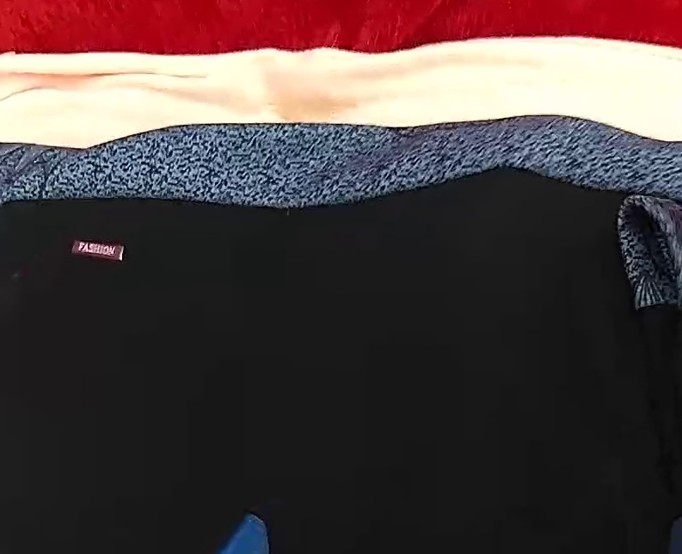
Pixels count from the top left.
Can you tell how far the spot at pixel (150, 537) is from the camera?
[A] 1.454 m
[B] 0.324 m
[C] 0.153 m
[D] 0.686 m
[C] 0.153 m
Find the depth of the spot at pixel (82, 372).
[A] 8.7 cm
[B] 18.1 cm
[B] 18.1 cm
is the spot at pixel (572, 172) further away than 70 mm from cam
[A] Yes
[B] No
[A] Yes
